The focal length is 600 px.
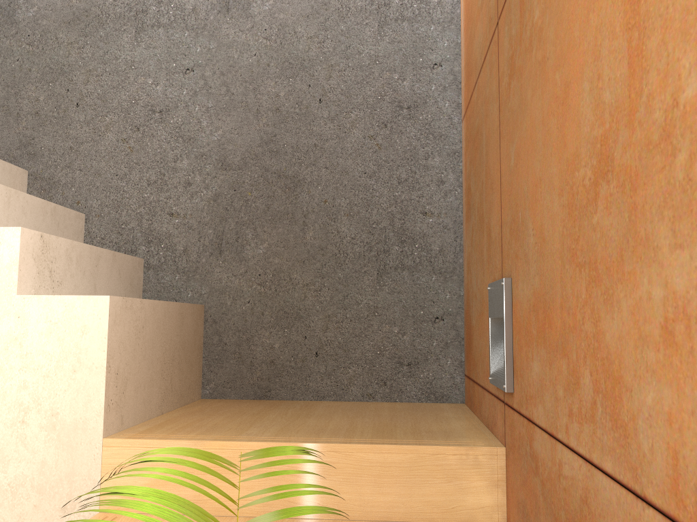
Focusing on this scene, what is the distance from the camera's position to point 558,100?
1002 millimetres

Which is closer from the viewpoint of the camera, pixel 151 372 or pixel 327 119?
pixel 151 372

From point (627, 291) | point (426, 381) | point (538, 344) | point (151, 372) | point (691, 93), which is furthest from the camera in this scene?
point (426, 381)

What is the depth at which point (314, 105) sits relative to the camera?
2.40m

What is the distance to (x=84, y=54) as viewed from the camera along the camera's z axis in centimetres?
249

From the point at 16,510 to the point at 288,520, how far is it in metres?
0.69

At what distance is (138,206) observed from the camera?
2410 millimetres

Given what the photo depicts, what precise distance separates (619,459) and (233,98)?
2.07 metres

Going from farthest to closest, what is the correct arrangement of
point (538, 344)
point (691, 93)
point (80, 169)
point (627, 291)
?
point (80, 169) → point (538, 344) → point (627, 291) → point (691, 93)

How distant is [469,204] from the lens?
2133 mm

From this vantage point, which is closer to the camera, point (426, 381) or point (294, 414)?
point (294, 414)

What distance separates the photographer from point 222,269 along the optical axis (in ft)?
7.75

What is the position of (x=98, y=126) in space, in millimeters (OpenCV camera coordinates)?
(-1018, -547, 2457)

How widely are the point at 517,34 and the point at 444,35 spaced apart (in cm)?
114

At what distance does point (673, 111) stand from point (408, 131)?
71.3 inches

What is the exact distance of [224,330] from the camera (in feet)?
7.66

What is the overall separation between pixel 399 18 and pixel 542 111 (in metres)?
1.49

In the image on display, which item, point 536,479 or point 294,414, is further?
point 294,414

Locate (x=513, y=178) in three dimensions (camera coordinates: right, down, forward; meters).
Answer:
(0.37, -0.19, 1.37)

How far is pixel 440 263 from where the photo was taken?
2305 mm

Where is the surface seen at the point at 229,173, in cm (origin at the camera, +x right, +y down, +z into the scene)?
(-47, -35, 240)

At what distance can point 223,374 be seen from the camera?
91.2 inches

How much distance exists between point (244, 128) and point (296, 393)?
3.49 ft
